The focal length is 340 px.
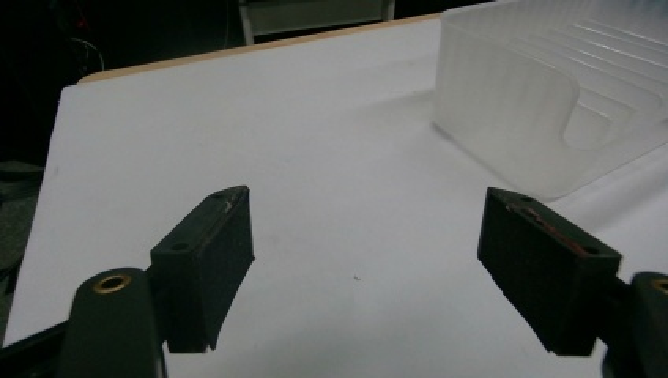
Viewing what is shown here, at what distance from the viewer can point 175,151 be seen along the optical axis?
288mm

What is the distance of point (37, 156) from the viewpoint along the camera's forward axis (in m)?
1.178

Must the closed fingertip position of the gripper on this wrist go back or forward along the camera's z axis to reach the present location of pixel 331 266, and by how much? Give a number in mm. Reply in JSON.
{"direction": "forward", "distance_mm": 93}

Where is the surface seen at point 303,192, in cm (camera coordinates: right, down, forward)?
(-2.3, 0.3, 25.3)

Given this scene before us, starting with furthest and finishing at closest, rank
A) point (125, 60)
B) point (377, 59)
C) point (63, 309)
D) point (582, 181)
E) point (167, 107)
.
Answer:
point (125, 60), point (377, 59), point (167, 107), point (582, 181), point (63, 309)

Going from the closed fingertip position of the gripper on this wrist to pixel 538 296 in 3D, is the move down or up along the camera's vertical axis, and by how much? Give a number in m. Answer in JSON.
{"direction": "down", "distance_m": 0.018}

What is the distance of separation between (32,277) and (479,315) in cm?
25.7

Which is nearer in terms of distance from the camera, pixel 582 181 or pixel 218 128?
pixel 582 181

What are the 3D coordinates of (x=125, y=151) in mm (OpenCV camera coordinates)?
(-177, -32, 288)

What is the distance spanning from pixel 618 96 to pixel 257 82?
368mm

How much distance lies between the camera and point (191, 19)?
145.9 centimetres

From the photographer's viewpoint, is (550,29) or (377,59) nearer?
(550,29)

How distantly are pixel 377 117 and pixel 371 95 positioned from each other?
0.139ft

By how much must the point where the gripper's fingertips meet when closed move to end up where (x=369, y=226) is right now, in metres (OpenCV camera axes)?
(0.014, 0.017, 0.116)

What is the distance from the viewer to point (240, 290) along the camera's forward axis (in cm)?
19.4

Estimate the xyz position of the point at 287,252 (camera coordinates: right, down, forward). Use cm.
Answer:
(-2.9, 4.0, 21.4)

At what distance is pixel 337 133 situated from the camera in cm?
30.8

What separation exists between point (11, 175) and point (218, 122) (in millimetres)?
1344

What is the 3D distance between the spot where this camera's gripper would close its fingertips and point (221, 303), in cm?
5.4

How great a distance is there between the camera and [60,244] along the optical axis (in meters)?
0.217

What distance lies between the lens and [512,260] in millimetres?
89

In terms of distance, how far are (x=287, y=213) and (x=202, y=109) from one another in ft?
0.553

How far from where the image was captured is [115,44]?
1571 millimetres

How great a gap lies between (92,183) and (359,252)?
8.27 inches

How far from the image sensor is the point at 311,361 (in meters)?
0.166

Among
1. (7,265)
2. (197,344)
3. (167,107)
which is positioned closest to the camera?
(197,344)

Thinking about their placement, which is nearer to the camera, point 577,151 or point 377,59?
point 577,151
